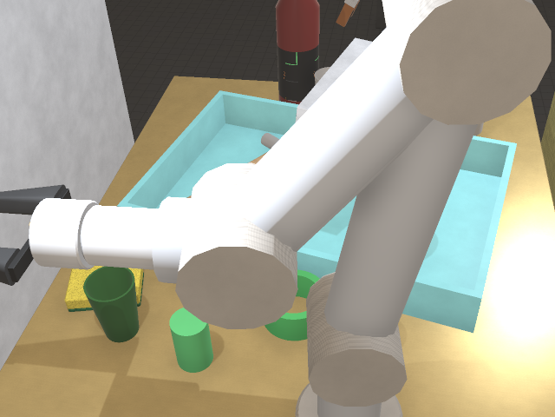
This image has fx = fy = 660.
Operator: How much extra distance from the camera does the spot at pixel x=502, y=148 have compared with the cylinder seen at x=191, y=341? Reply in plain English.
Robot: 0.318 metres, approximately.
Operator: Is the distance from the camera to the spot at pixel x=493, y=158 greater than the distance to the spot at pixel x=496, y=318?
Robot: Yes.
Operator: Which is more close to camera, the spot at pixel x=117, y=168 or the spot at pixel x=450, y=313? Reply in plain English.
Robot: Should be the spot at pixel x=450, y=313.
Operator: How far off is the cup seen at x=117, y=310 from whoever took this picture? Reply in plain English.
Robot: The camera is 0.929 metres from the cup seen at x=117, y=310.
